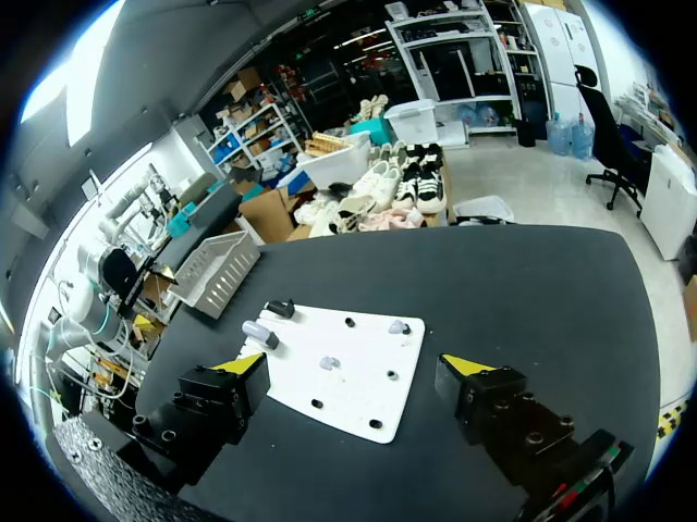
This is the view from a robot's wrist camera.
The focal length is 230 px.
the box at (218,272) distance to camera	47.7 centimetres.
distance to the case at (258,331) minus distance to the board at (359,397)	8.3 centimetres.
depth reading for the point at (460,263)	31.7 centimetres.
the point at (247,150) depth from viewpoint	340.9 centimetres.
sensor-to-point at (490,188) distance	156.3 centimetres.
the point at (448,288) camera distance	29.8 centimetres.
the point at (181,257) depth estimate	112.4 centimetres.
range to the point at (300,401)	26.4 centimetres.
